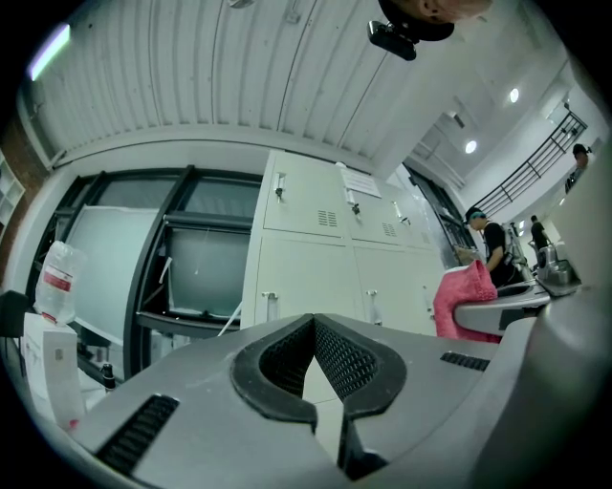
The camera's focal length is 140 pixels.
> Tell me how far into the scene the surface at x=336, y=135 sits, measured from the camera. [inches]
It's roughly 55.8 inches from the lens.
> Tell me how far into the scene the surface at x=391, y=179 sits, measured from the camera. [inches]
It's roughly 74.7 inches from the lens.
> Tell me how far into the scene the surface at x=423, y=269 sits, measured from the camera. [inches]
It's roughly 21.0 inches from the lens.
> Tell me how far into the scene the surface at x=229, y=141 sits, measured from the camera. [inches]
It's roughly 47.0 inches from the lens.
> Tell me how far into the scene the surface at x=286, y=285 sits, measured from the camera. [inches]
It's roughly 13.8 inches from the lens.
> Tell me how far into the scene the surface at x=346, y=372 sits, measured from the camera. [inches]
It's roughly 2.7 inches from the lens.
